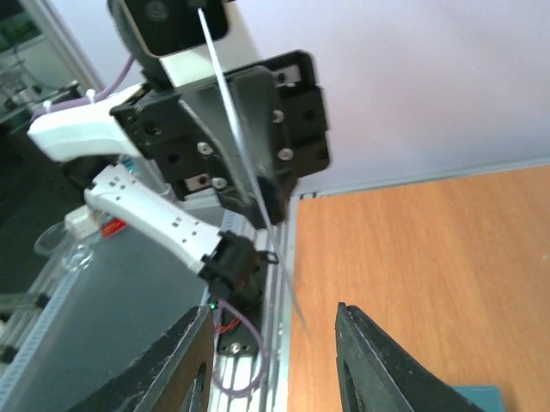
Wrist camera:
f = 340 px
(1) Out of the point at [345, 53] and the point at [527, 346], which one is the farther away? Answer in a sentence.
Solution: Of the pair the point at [345, 53] and the point at [527, 346], the one farther out is the point at [345, 53].
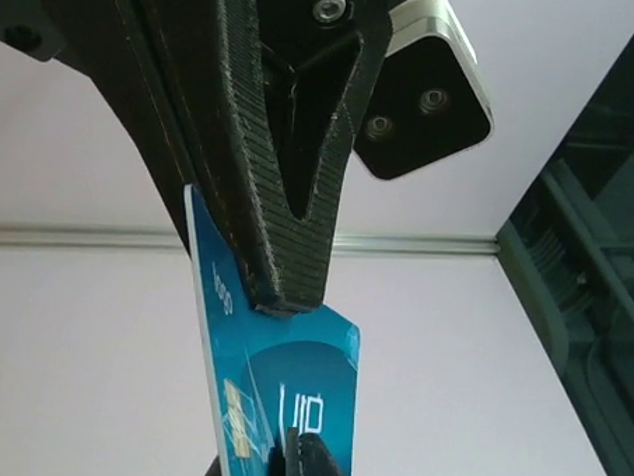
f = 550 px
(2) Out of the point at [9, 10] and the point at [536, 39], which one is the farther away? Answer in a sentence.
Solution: Of the pair the point at [9, 10] and the point at [536, 39], the one farther out is the point at [536, 39].
